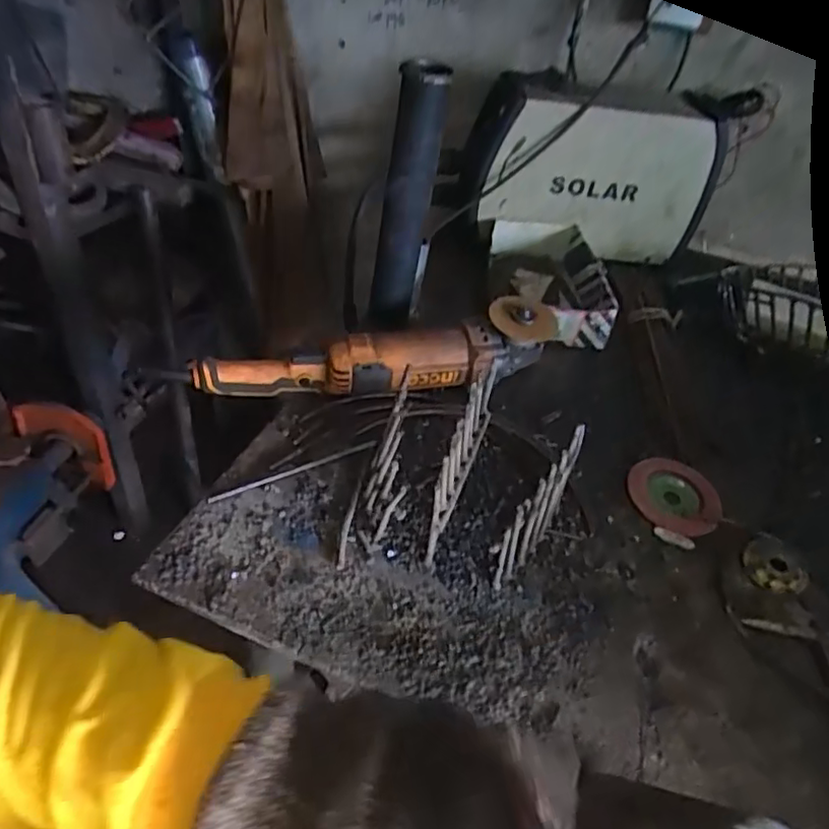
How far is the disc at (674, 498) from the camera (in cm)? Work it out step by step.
Edges: (626, 481), (722, 514)
True span ≈ 10.3 cm
Span in the image = √((722 − 626)² + (514 − 481)²) = 102 px
Focal length ≈ 630 px
Depth = focal length × true span ÷ span in the image = 630 × 10.3 ÷ 102 = 63.6 cm
